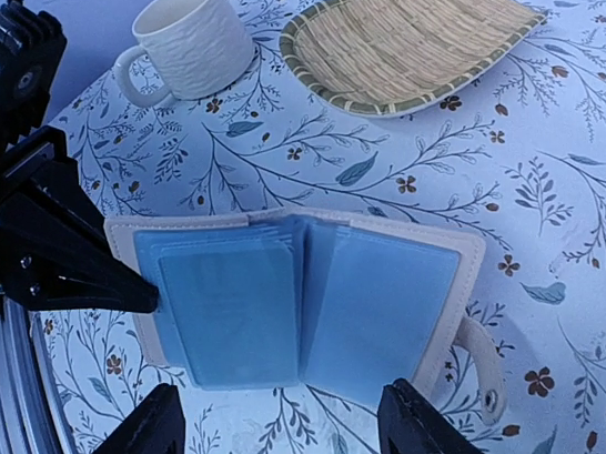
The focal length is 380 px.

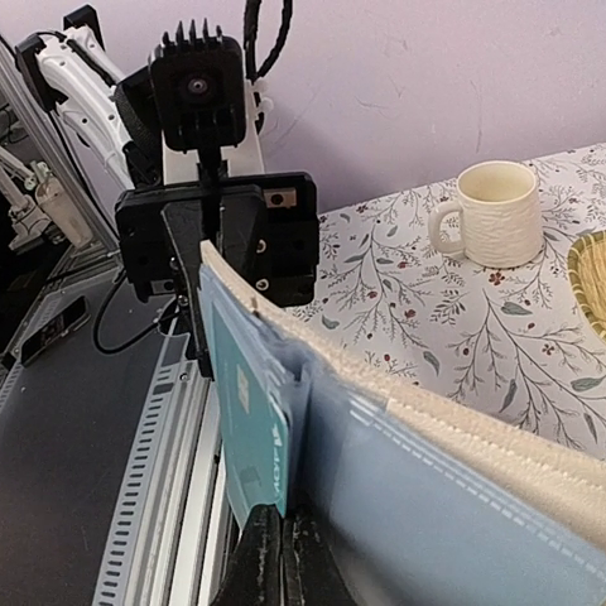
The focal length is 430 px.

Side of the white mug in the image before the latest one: left.
